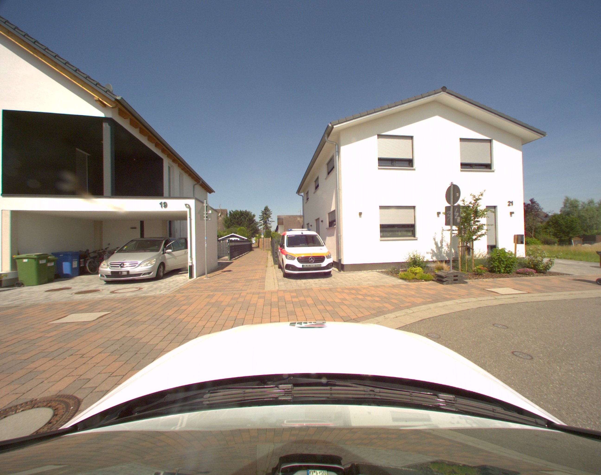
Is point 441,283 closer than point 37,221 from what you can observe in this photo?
Yes

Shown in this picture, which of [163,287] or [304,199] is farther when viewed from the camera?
[304,199]

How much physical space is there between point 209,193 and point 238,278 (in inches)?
647

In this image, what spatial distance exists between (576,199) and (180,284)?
8023 cm

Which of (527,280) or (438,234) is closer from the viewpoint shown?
(527,280)

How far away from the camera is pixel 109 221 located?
11844 mm

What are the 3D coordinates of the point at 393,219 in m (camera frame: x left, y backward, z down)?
(-3.85, -9.73, -0.70)

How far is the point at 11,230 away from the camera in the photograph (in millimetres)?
7610

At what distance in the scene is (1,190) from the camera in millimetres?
7562

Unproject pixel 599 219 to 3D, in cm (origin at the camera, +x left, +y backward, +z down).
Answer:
(-5645, -4306, -319)

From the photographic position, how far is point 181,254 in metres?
9.40

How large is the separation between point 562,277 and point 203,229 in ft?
42.9

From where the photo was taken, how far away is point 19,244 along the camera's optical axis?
775 centimetres

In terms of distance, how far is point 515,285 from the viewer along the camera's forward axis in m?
6.40

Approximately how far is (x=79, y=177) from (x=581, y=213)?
74.2 m

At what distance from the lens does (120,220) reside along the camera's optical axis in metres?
11.7

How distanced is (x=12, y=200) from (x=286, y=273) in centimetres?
960

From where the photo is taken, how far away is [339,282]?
7.06 metres

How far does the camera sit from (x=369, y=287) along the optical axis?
6.36 metres

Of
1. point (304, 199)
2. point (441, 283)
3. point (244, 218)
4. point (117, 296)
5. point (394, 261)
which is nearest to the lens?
point (117, 296)

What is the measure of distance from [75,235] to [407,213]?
15114 mm

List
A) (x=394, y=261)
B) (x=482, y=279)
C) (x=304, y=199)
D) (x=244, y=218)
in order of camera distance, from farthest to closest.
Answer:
(x=244, y=218), (x=304, y=199), (x=394, y=261), (x=482, y=279)

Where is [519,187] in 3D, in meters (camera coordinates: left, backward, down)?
(-10.01, -10.47, -2.25)
